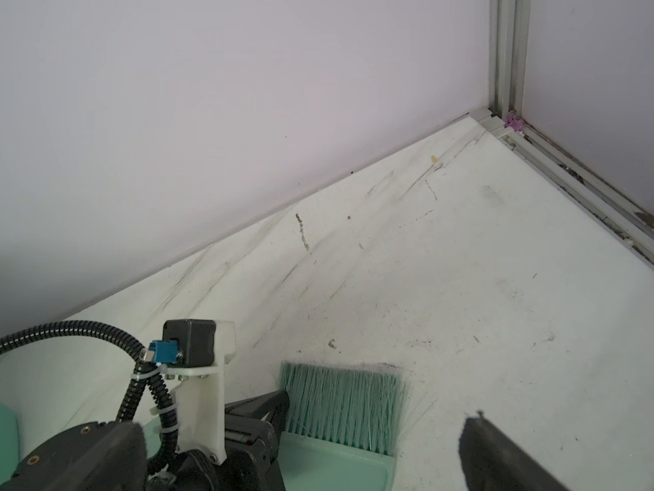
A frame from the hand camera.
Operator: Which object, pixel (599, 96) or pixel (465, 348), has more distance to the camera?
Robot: Looks like pixel (599, 96).
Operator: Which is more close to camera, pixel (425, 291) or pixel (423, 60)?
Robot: Pretty sure it's pixel (425, 291).
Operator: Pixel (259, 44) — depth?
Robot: Around 385 mm.
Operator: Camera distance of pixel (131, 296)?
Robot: Depth: 508 mm.
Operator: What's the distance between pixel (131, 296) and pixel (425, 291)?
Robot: Roughly 433 mm in a straight line.
